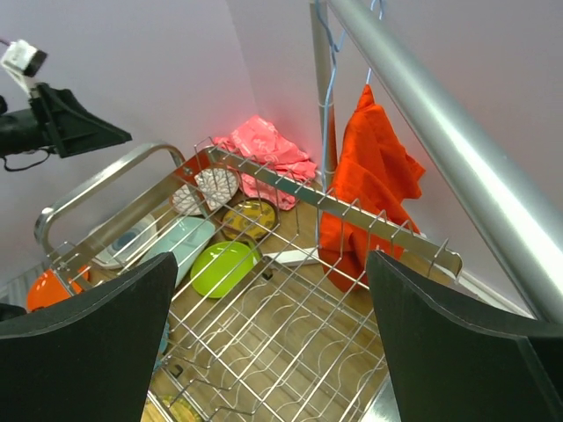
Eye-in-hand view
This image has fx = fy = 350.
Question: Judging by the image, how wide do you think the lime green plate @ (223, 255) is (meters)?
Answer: ~0.151 m

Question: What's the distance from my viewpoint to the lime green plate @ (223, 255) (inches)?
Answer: ~32.0 in

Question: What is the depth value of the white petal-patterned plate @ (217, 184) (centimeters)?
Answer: ~99.8 cm

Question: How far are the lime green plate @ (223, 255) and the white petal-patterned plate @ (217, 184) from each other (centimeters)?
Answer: ~26.6 cm

